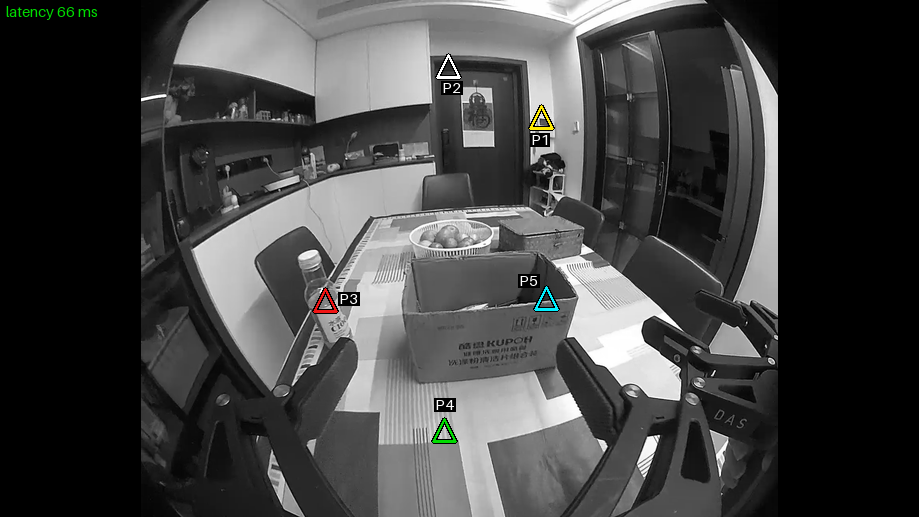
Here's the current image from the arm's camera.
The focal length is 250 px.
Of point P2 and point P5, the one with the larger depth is point P2.
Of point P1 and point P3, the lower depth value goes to point P3.
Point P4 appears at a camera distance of 28.7 centimetres.
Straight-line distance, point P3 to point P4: 28.7 centimetres.
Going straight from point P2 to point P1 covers 107.8 centimetres.
